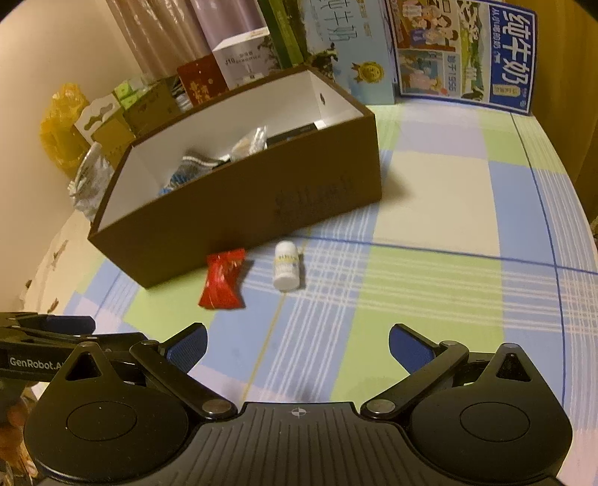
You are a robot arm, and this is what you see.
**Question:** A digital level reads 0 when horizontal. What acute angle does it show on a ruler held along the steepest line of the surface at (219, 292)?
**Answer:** 40°

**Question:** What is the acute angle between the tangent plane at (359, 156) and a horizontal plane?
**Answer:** 90°

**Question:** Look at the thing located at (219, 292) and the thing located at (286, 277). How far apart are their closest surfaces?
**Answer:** 1.5 inches

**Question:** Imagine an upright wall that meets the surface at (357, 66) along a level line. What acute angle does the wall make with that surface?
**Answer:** 1°

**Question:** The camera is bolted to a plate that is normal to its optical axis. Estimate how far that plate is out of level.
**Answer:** 40°

